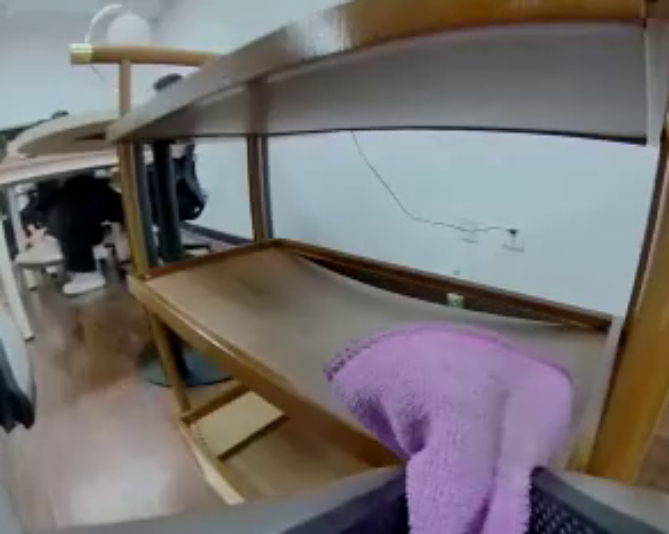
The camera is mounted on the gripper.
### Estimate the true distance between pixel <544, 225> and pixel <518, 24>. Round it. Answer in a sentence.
Measured in 3D, the distance from pixel <544, 225> to pixel <518, 24> is 108 cm.

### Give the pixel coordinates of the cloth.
<454, 415>

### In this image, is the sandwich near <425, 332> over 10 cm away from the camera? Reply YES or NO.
I don't see a sandwich.

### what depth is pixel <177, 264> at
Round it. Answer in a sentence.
The depth of pixel <177, 264> is 61 cm.

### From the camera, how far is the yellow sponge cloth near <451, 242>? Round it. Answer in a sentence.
I don't see a yellow sponge cloth.

